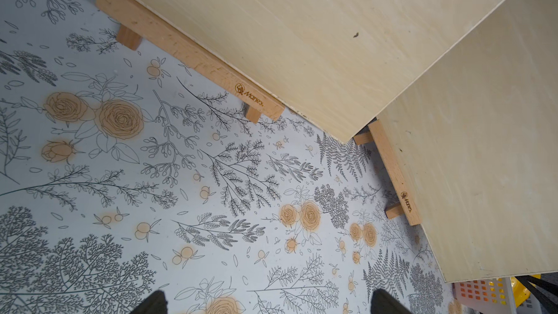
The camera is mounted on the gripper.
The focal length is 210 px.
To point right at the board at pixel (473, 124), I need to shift 0.314 m right and 0.015 m up.
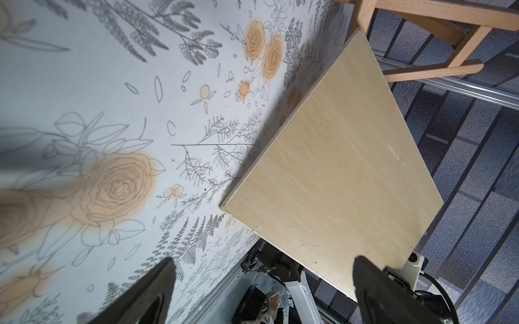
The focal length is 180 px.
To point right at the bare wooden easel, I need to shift 0.240 m right and 0.146 m up.
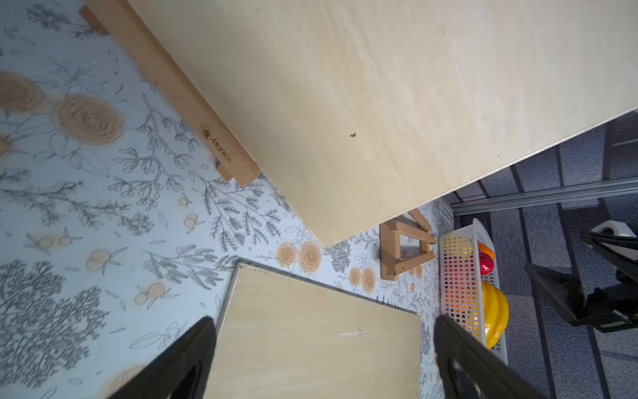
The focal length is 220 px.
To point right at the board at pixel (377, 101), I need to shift 0.045 m right and 0.071 m up.
